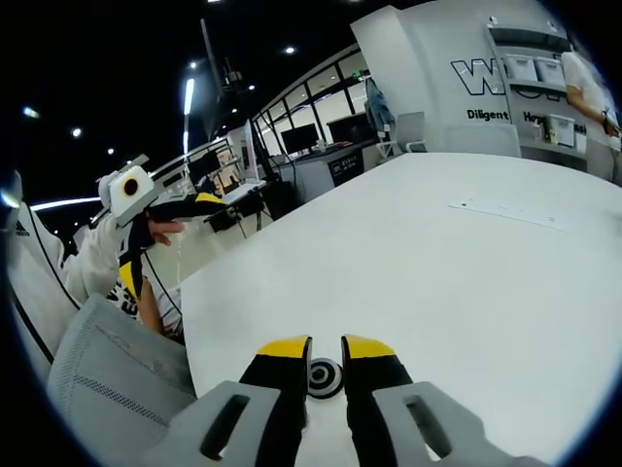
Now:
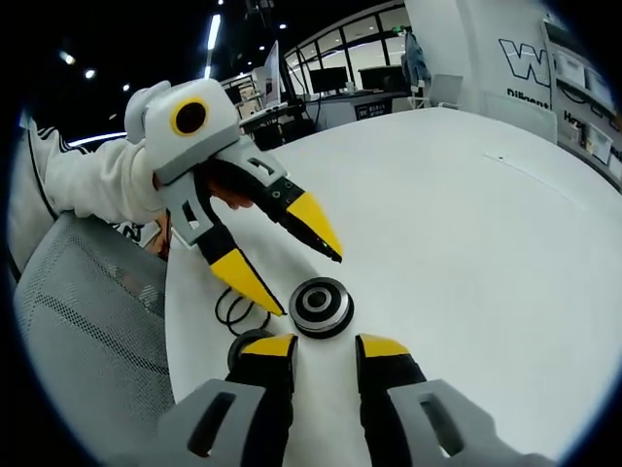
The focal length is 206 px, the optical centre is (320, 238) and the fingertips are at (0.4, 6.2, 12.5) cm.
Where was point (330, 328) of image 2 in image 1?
[329, 392]
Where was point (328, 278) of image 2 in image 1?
[324, 359]
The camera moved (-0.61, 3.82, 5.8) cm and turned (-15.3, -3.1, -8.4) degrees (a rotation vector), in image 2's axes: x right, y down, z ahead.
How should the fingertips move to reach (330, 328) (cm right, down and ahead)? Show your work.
In image 1: (329, 392)
Lens distortion: too large to triangulate
Estimated depth ≈ 12.0 cm
Right of the camera ≈ 0.6 cm
Down from the camera ≈ 5.6 cm
From the fingertips = (right, down, depth) - fingertips = (0.6, 5.6, 12.0) - (0.4, 6.2, 12.5) = (0.2, -0.6, -0.5) cm
Between the fingers? yes
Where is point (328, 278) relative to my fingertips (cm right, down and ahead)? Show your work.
In image 1: (324, 359)
Lens distortion: too large to triangulate
Estimated depth ≈ 14.3 cm
Right of the camera = (x - centre x) · depth / focal length = (328 - 320) · 14.3 / 206 = 0.6 cm
Down from the camera = (y - centre y) · depth / focal length = (278 - 238) · 14.3 / 206 = 2.8 cm
From the fingertips = (right, down, depth) - fingertips = (0.6, 2.8, 14.3) - (0.4, 6.2, 12.5) = (0.2, -3.4, 1.8) cm
Between the fingers? no
